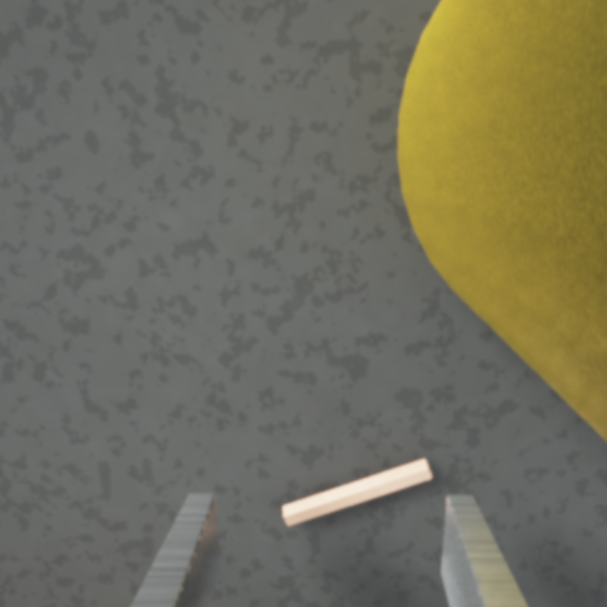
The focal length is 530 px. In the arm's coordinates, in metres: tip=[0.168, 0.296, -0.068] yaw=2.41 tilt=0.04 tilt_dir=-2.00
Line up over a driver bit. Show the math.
Driver bit: pixel (357, 492)
Going straight down, the gripper lands at: (333, 467)
Offset right in the image ≈ 0.005 m
Offset up in the image ≈ -0.003 m
Image right, in the arm's axes = (cos(yaw), sin(yaw)) = (cos(2.41), sin(2.41)) = (-0.744, 0.668)
Image up, in the arm's axes = (-sin(yaw), cos(yaw)) = (-0.668, -0.744)
Move = offset right * image right + offset up * image up = 0.005 * (-0.744, 0.668) + (-0.003) * (-0.668, -0.744) = (-0.002, 0.006) m
New position = tip + move = (0.168, 0.296) + (-0.002, 0.006) = (0.166, 0.302) m
Distance to move = sqrt((-0.002)^2 + 0.006^2) = 0.006 m
Already lined up (within 0.02 m)? 0.006 < 0.02, so yes
